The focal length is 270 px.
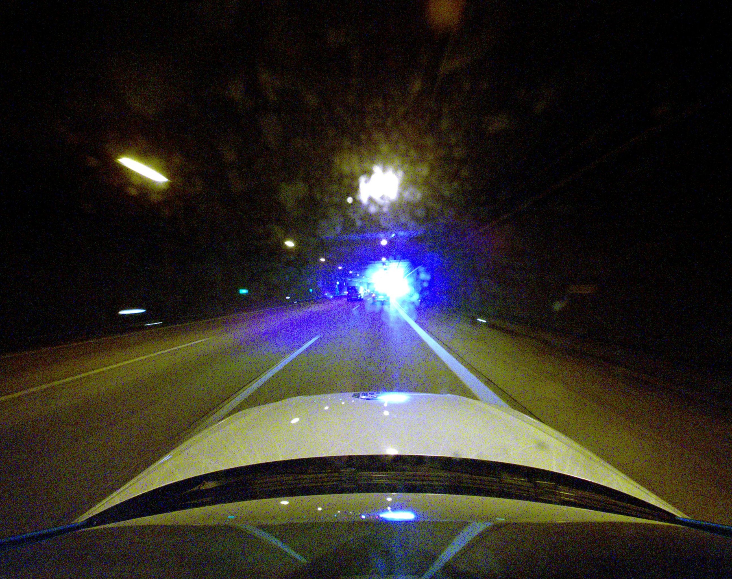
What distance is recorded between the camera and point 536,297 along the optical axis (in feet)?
29.7

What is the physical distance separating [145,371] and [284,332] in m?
4.85

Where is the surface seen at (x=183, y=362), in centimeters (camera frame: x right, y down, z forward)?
(-409, 159, 596)

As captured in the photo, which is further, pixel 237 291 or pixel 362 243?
pixel 362 243

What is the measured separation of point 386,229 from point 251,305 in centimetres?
1377

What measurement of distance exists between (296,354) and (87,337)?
26.9 feet

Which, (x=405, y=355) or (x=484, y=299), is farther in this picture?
(x=484, y=299)

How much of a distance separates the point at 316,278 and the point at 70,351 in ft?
125

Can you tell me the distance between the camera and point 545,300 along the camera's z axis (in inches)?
337

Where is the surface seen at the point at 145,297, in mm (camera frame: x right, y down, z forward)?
(-10558, 442, 12784)

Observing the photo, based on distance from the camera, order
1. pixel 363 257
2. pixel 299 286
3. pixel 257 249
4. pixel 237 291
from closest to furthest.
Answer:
pixel 237 291 < pixel 257 249 < pixel 363 257 < pixel 299 286

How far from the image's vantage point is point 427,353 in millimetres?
6342

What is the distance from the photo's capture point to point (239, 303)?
21.4m

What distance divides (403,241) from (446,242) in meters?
7.35

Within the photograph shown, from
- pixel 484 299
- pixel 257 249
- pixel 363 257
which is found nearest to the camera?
pixel 484 299

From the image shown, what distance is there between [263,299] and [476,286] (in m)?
19.1

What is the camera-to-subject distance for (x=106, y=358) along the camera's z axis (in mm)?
6338

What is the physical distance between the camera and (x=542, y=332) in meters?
8.27

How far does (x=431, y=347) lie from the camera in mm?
7052

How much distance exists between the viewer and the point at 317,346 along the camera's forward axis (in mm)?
7327

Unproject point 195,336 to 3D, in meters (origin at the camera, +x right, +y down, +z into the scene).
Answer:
(-6.04, 1.64, 9.39)

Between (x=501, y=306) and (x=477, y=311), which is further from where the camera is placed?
(x=477, y=311)

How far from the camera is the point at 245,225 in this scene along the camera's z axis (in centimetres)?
1402
